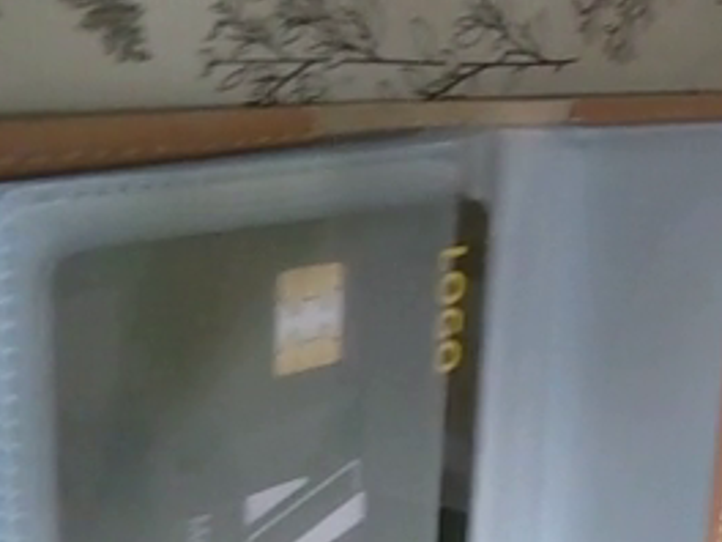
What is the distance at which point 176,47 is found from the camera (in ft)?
0.35

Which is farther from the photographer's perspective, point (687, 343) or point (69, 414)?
point (687, 343)

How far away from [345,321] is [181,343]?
0.065 feet

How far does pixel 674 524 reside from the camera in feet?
0.57

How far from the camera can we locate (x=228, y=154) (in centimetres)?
10.5

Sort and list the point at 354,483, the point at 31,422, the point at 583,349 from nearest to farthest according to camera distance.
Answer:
the point at 31,422 → the point at 354,483 → the point at 583,349

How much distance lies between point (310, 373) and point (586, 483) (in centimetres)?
5.9

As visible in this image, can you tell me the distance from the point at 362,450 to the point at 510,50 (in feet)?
0.18

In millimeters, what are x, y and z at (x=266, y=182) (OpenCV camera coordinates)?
(-9, -8, 104)

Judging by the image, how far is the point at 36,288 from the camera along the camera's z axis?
0.09 m

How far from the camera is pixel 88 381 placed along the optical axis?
0.10 metres

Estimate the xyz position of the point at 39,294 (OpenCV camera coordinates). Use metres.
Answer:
(-0.026, 0.002, 0.092)

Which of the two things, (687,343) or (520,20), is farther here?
(687,343)

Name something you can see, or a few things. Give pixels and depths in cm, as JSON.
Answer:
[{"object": "dark grey credit card", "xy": [277, 444], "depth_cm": 11.1}]

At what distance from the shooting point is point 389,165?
0.11 m

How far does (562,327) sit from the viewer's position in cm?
14.1

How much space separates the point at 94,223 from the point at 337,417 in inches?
1.42

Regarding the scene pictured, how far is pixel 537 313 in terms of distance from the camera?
0.14 m
